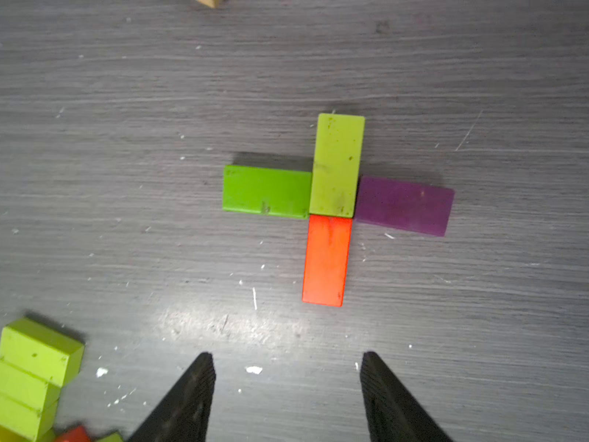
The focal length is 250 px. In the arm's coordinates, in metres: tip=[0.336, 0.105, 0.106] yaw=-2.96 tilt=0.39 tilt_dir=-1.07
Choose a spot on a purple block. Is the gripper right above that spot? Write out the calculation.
Purple block: at (398, 204)
Where the gripper would land: (308, 290)
Gap right in the picture: about 0.058 m
Gap up in the picture: about 0.055 m
Picture right, in the arm's axes = (cos(yaw), sin(yaw)) = (cos(-2.96), sin(-2.96)) = (-0.984, -0.181)
Picture up, in the arm's axes = (-sin(yaw), cos(yaw)) = (0.181, -0.984)
Move = gap right * picture right + gap up * picture up = 0.058 * (-0.984, -0.181) + 0.055 * (0.181, -0.984) = (-0.047, -0.065) m
New position = tip + move = (0.336, 0.105) + (-0.047, -0.065) = (0.289, 0.040) m
Length of the move = sqrt((-0.047)^2 + (-0.065)^2) = 0.080 m
Lined up (within 0.02 m)? 0.080 >= 0.02, so no
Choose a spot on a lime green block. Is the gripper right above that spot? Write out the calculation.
Lime green block: at (339, 129)
Where the gripper would land: (308, 290)
Gap right in the picture: about 0.019 m
Gap up in the picture: about 0.099 m
Picture right, in the arm's axes = (cos(yaw), sin(yaw)) = (cos(-2.96), sin(-2.96)) = (-0.984, -0.181)
Picture up, in the arm's axes = (-sin(yaw), cos(yaw)) = (0.181, -0.984)
Move = gap right * picture right + gap up * picture up = 0.019 * (-0.984, -0.181) + 0.099 * (0.181, -0.984) = (-0.001, -0.101) m
New position = tip + move = (0.336, 0.105) + (-0.001, -0.101) = (0.335, 0.004) m
Length of the move = sqrt((-0.001)^2 + (-0.101)^2) = 0.101 m
Lined up (within 0.02 m)? 0.101 >= 0.02, so no
